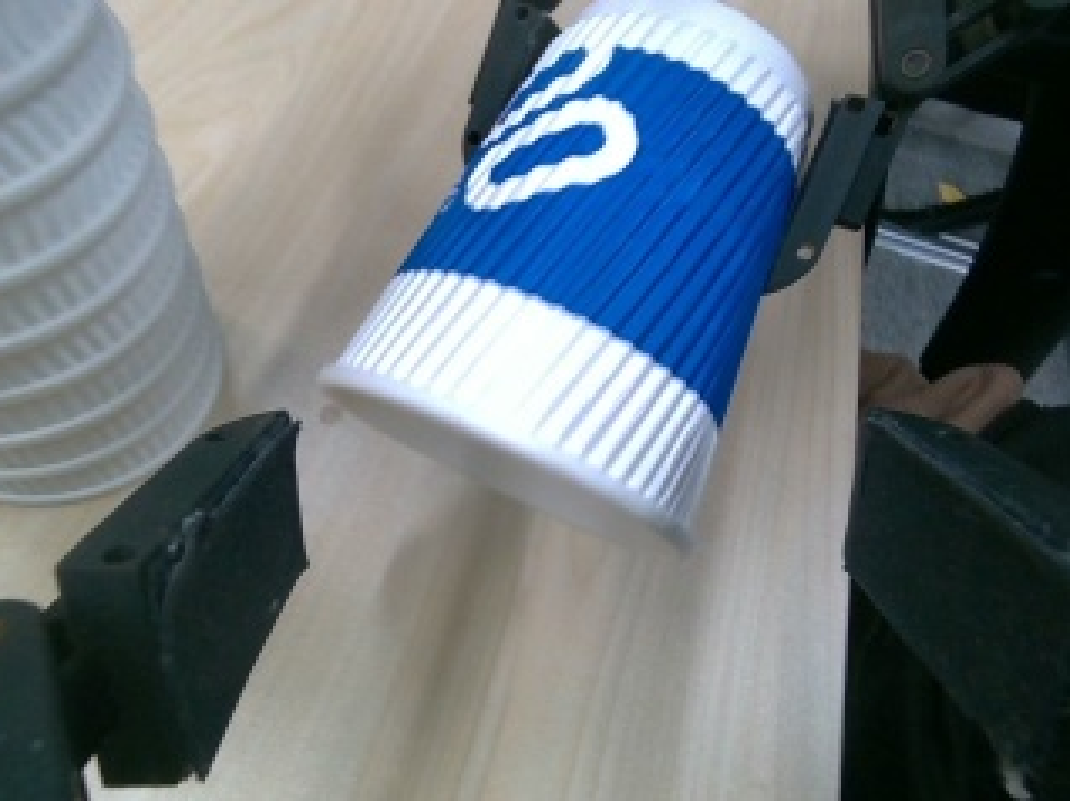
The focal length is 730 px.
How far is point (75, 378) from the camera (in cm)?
14.8
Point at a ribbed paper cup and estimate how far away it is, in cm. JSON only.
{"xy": [543, 361], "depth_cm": 10.9}
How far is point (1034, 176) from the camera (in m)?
0.36
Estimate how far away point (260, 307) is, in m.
0.22
